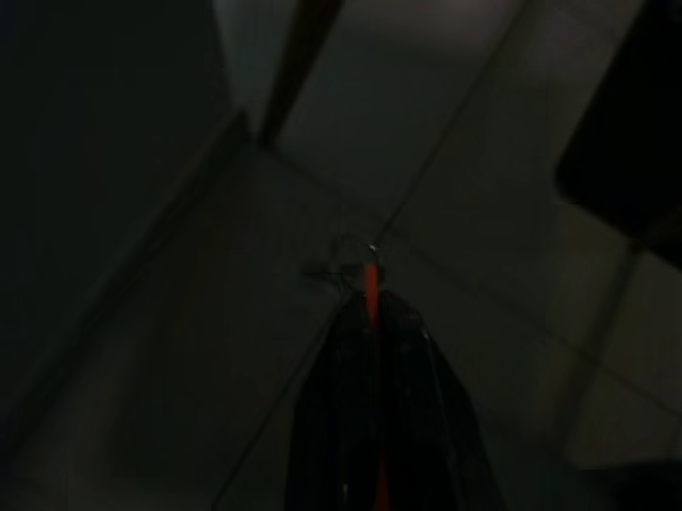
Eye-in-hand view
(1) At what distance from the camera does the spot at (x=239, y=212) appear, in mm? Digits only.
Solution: 703
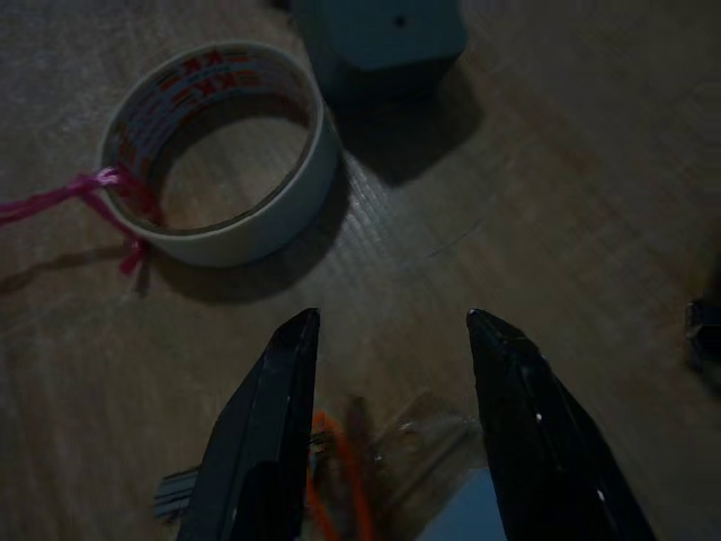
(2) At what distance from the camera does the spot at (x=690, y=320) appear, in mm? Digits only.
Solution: 137
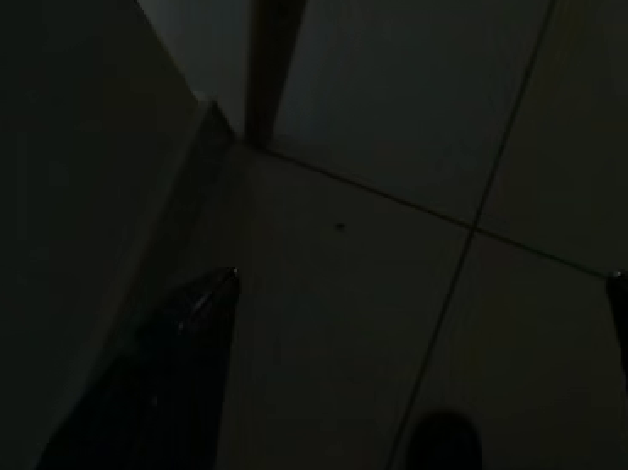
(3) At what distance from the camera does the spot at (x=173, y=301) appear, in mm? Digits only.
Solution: 101
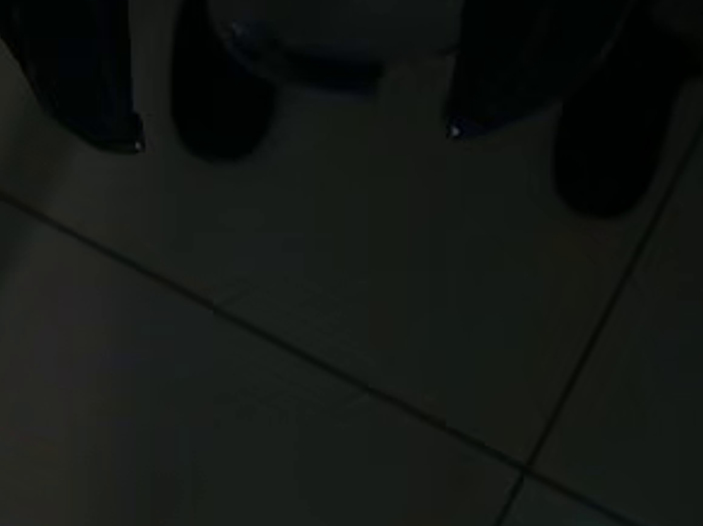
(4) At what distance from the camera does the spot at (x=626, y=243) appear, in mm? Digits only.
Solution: 724
